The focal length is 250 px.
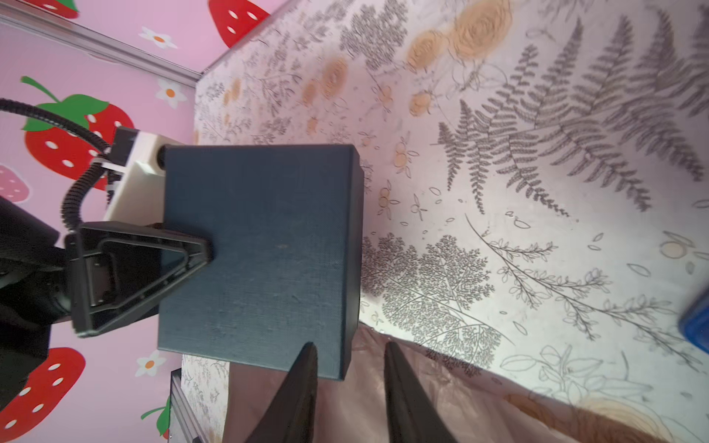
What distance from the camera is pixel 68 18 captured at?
1.516ft

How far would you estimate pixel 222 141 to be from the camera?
0.479 meters

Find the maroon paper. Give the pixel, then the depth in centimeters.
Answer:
(365, 402), 23.2 centimeters

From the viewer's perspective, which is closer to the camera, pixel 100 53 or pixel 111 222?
pixel 111 222

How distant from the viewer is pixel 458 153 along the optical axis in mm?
181

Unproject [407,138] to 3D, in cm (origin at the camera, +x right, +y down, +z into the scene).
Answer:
(4.8, -6.1, 21.0)

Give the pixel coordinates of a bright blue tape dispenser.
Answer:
[696, 326]

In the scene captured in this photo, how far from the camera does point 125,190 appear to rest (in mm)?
204

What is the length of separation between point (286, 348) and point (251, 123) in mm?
353

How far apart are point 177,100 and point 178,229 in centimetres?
62.3

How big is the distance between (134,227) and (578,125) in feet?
0.910

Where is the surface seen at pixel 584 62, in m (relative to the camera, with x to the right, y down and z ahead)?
(0.129, -0.079, 0.137)

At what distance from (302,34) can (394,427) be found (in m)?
0.371

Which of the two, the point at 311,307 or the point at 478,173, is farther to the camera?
the point at 478,173

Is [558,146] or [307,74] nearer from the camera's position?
[558,146]

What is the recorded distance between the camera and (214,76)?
51.6 cm

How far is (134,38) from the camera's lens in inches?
19.99

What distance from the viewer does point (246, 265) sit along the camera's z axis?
161 millimetres

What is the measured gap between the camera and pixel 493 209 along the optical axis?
16.5cm
